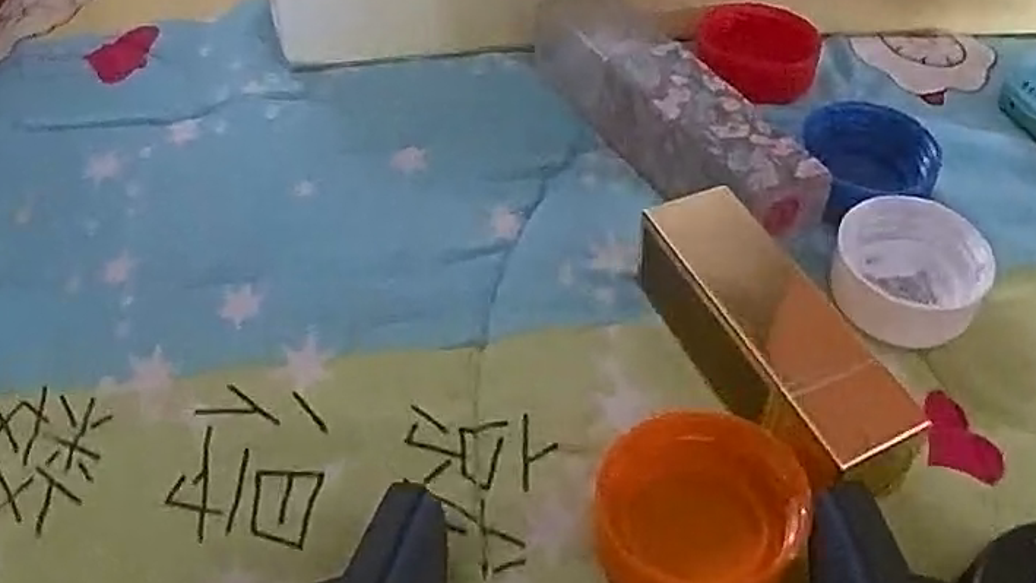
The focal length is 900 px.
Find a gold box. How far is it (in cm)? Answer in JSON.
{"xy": [788, 348], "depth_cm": 13.5}
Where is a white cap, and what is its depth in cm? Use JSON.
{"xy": [912, 268], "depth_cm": 16.0}
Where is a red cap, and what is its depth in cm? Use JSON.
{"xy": [759, 51], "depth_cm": 21.9}
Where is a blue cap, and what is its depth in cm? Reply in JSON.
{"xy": [871, 151], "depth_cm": 19.2}
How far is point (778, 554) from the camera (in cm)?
11.8
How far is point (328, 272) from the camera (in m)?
0.159
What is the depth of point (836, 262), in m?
0.161
